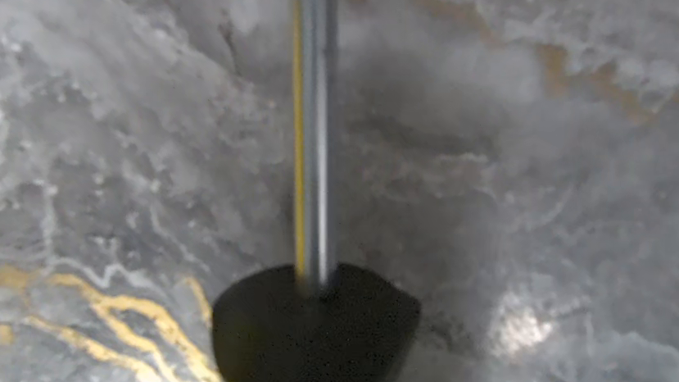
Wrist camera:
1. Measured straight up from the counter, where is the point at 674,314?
The point at 674,314 is 0.000 metres above the counter.
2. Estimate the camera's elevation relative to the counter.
The lens's height over the counter is 0.088 metres.
